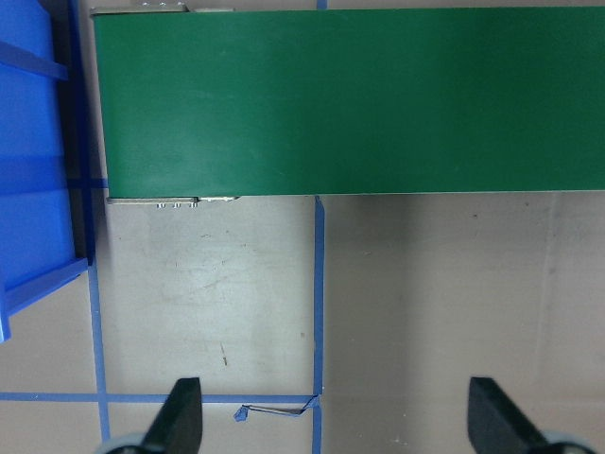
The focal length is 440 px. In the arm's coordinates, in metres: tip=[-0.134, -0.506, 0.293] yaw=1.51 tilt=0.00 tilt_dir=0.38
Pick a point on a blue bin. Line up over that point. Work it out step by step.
Blue bin: pixel (39, 262)
Where the gripper would land: (318, 250)
Gap right in the image ~ -0.251 m
Gap up in the image ~ 0.005 m (measured in the arm's xy plane; from this camera angle, the point appears below the landing spot)
Image right, in the arm's axes = (cos(yaw), sin(yaw)) = (cos(1.51), sin(1.51)) = (0.061, 0.998)
Image up, in the arm's axes = (-sin(yaw), cos(yaw)) = (-0.998, 0.061)
Move = gap right * image right + gap up * image up = -0.251 * (0.061, 0.998) + 0.005 * (-0.998, 0.061) = (-0.020, -0.250) m
Goal = tip + move = (-0.134, -0.506) + (-0.020, -0.250) = (-0.154, -0.756) m
Distance to move = sqrt((-0.020)**2 + (-0.250)**2) = 0.251 m
Lined up to begin with (within 0.02 m)? 0.251 >= 0.02, so no
